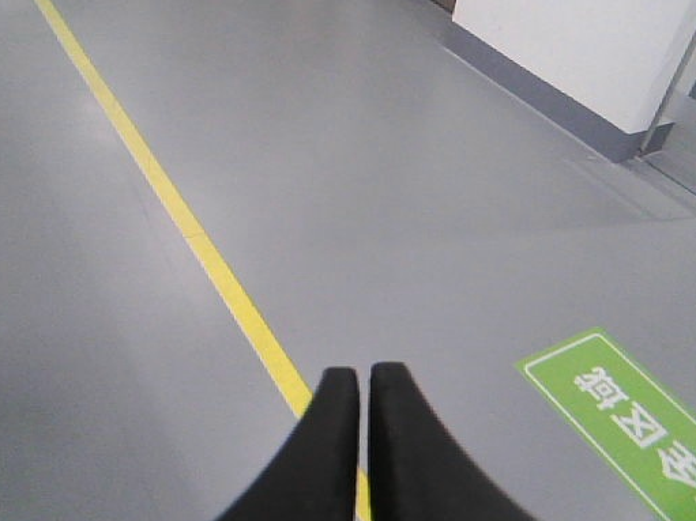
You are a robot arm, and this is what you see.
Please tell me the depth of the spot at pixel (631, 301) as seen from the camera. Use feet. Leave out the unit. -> 5.8
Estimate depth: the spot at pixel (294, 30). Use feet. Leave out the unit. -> 9.1
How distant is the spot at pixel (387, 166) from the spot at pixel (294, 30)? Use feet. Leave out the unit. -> 3.3
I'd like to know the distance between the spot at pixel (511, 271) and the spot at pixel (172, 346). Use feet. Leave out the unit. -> 3.1
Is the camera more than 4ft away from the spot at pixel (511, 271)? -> yes
